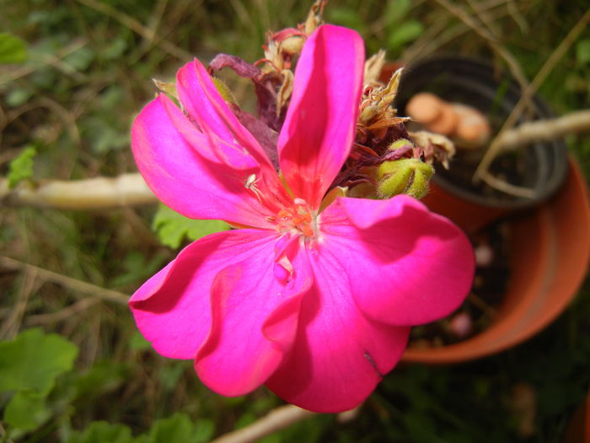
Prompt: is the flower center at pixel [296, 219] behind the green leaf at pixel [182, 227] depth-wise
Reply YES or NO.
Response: NO.

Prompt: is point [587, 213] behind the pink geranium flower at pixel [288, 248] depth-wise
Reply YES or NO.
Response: YES.

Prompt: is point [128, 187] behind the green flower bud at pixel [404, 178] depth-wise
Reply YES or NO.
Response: YES.

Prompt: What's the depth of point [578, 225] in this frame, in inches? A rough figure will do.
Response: About 6 inches.

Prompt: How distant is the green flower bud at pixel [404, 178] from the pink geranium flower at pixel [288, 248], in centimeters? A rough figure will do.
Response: About 2 centimeters.

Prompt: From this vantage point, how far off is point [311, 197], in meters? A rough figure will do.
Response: About 0.10 meters.

